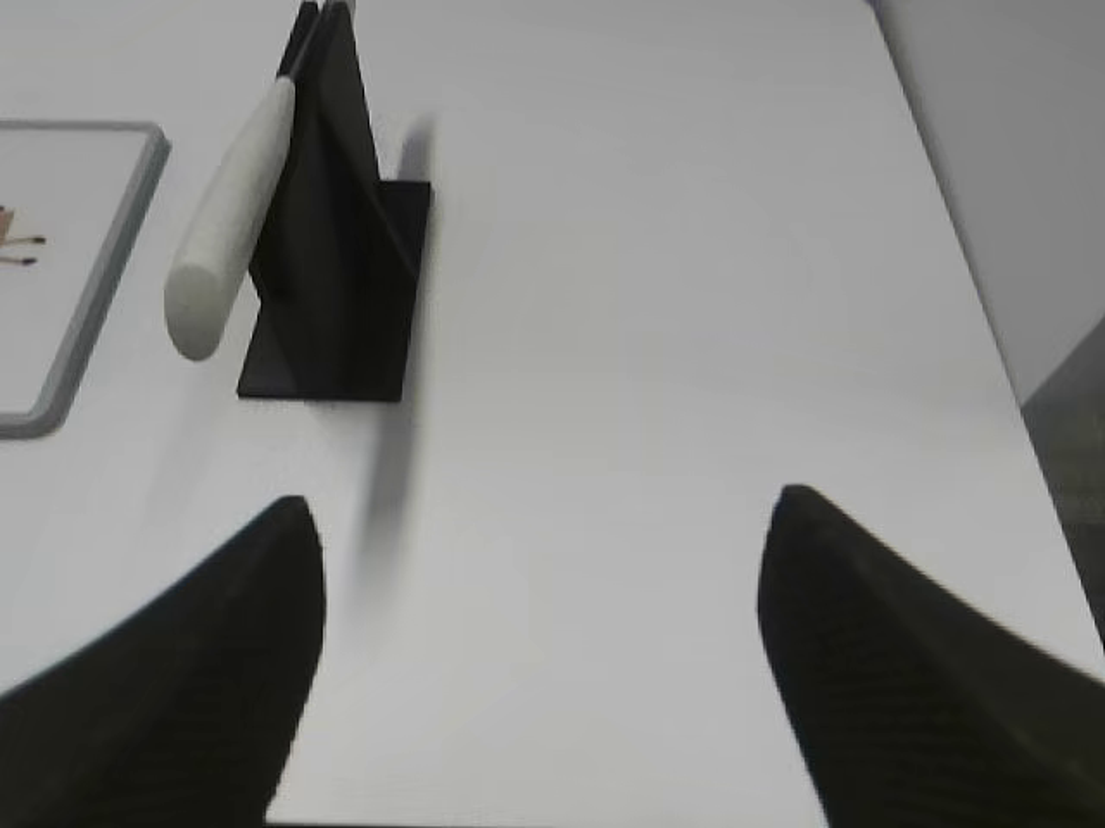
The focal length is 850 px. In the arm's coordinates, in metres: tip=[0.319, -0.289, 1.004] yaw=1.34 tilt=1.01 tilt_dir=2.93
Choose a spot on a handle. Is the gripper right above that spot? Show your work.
Handle: at (220, 240)
Going straight down, the gripper lands at: (558, 800)
Offset right in the image ~ -0.105 m
Offset up in the image ~ 0.147 m
Image right, in the arm's axes = (cos(yaw), sin(yaw)) = (cos(1.34), sin(1.34)) = (0.229, 0.973)
Image up, in the arm's axes = (-sin(yaw), cos(yaw)) = (-0.973, 0.229)
Move = offset right * image right + offset up * image up = -0.105 * (0.229, 0.973) + 0.147 * (-0.973, 0.229) = (-0.167, -0.069) m
New position = tip + move = (0.319, -0.289) + (-0.167, -0.069) = (0.152, -0.358) m
Length of the move = sqrt((-0.167)**2 + (-0.069)**2) = 0.181 m
Lined up (within 0.02 m)? 0.181 >= 0.02, so no
